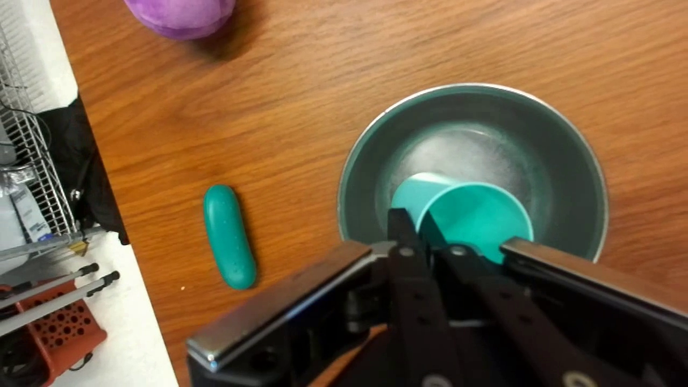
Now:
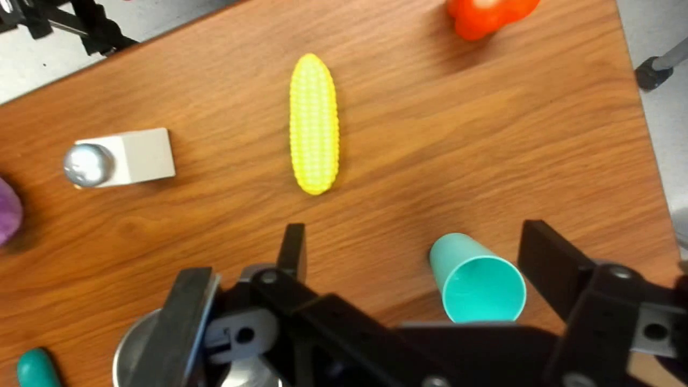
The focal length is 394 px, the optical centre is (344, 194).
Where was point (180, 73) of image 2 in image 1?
out of view
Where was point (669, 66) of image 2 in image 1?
out of view
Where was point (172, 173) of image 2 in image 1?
out of view
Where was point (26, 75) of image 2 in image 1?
hidden
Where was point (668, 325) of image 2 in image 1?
on the gripper
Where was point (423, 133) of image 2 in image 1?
out of view
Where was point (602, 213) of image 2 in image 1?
out of view
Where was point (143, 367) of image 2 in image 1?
on the gripper
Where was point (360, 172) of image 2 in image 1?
out of view
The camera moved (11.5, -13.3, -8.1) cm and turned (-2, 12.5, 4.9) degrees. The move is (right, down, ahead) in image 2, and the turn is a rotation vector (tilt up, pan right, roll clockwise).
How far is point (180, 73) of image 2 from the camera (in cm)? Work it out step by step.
In image 1: out of view, so can't triangulate
Estimated depth ≈ 28.8 cm
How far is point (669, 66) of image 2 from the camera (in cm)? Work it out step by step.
In image 1: out of view, so can't triangulate
Estimated depth ≈ 92.6 cm
